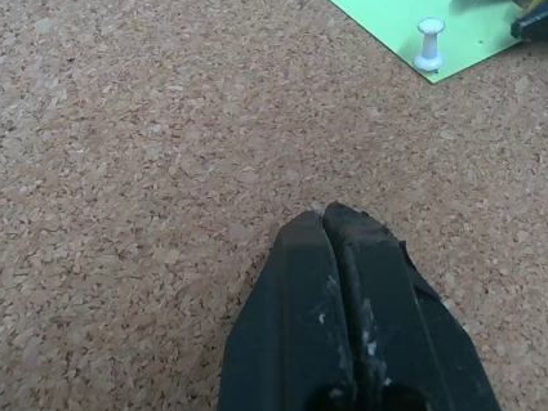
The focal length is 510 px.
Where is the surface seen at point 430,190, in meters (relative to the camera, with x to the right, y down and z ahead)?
(0.035, -0.004, 0.115)

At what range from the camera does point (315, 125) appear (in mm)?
122

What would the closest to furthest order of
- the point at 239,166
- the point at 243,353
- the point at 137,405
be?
the point at 243,353
the point at 137,405
the point at 239,166

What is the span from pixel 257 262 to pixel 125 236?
26mm

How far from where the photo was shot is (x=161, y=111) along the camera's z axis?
0.390ft

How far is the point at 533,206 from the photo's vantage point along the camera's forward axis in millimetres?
116

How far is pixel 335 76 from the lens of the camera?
13.1 cm

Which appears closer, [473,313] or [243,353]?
[243,353]

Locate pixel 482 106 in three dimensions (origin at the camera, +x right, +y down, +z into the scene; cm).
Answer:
(5.5, -2.6, 13.1)

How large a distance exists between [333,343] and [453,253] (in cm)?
5.6

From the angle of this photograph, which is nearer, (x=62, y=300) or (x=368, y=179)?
(x=62, y=300)

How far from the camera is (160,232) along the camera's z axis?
103 millimetres

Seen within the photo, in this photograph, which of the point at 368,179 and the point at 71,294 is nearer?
the point at 71,294

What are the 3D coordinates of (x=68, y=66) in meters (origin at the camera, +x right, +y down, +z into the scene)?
(-0.050, -0.034, 0.123)

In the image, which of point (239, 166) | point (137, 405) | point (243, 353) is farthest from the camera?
point (239, 166)

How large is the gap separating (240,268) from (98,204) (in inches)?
1.26

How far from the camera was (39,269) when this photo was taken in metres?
0.10

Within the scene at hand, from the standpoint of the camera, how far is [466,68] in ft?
0.45

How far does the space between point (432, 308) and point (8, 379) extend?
0.07 metres

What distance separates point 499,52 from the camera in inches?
5.68

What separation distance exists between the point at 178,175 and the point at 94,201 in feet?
0.06

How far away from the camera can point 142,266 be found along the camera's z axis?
99 mm
